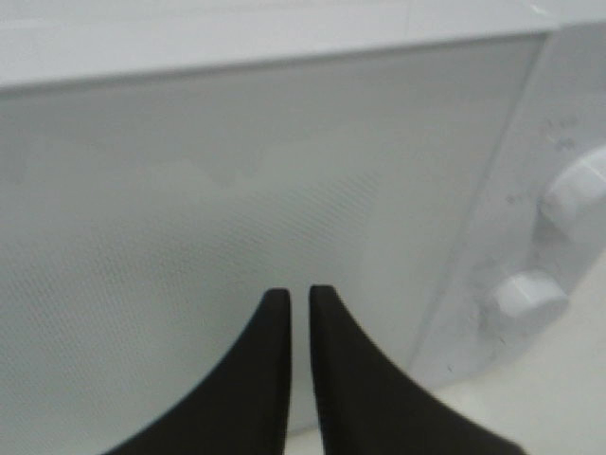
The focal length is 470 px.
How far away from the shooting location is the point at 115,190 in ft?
0.38

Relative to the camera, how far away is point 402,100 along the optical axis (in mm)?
128

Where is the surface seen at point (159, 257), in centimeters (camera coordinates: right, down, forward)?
(-4.0, 1.4, 13.4)

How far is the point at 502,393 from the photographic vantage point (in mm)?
323

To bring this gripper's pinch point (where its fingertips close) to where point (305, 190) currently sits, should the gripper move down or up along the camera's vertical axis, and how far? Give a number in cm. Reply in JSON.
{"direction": "up", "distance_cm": 3.7}

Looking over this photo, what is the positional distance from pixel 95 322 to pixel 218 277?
0.04m

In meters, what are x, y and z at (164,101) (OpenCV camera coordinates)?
(-0.031, -0.023, 0.105)

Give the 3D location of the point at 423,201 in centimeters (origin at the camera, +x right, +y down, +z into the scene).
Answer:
(4.2, -0.2, 16.0)

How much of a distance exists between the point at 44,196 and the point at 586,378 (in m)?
0.36

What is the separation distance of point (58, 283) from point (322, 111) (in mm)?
85

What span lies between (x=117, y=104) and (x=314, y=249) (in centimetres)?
7.9

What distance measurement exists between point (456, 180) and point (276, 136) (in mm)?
71

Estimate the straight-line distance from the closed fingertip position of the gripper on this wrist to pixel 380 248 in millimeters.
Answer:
59

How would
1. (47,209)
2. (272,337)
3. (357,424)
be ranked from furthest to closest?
(47,209), (272,337), (357,424)

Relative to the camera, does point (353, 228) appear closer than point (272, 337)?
No

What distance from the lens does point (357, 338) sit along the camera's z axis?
9.1 centimetres

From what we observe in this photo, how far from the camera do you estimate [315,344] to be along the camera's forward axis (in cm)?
9.9

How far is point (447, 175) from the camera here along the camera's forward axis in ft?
0.51

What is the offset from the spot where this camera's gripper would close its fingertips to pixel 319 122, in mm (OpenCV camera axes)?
(5, -54, 2)

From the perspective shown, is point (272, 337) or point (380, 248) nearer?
point (272, 337)

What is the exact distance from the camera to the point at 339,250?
161 mm

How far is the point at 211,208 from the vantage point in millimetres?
128

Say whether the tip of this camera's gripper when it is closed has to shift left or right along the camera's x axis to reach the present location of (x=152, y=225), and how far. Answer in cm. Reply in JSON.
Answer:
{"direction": "left", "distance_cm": 4.0}

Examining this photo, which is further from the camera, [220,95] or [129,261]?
[129,261]

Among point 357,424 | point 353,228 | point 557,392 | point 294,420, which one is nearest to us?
point 357,424

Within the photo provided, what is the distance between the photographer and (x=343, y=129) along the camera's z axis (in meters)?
0.13
